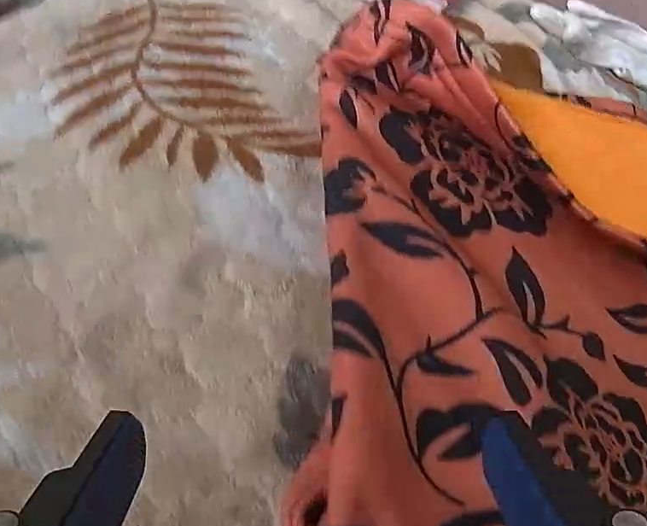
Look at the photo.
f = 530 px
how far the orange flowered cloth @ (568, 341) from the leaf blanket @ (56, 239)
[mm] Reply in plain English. ~193 mm
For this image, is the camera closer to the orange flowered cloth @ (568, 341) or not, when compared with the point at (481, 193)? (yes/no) yes
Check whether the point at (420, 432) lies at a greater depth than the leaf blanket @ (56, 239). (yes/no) no
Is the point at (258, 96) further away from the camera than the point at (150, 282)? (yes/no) yes
